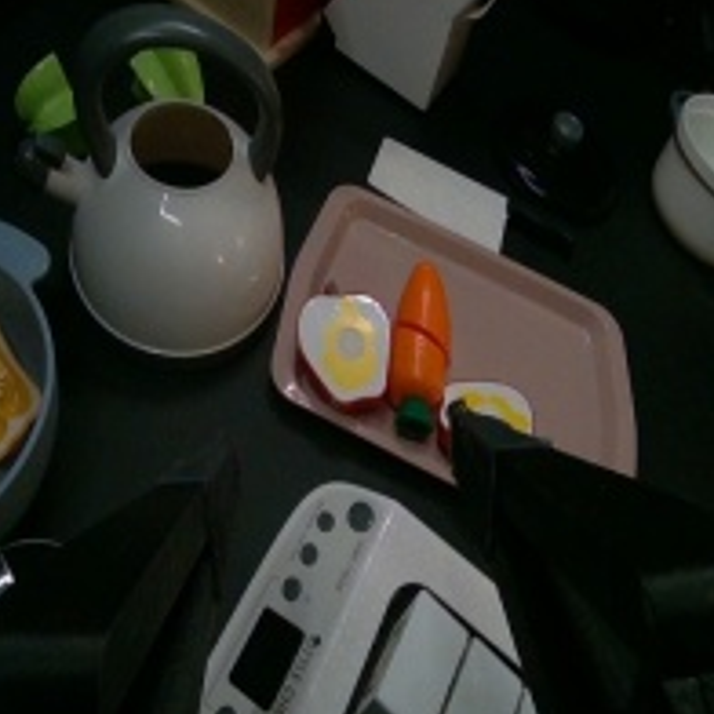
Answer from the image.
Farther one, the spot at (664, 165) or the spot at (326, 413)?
The spot at (664, 165) sits farther back.
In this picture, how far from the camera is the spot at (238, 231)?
The depth is 12.2 in.
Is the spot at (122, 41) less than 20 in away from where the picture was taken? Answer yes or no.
yes
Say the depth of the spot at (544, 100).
21.7 in or so.
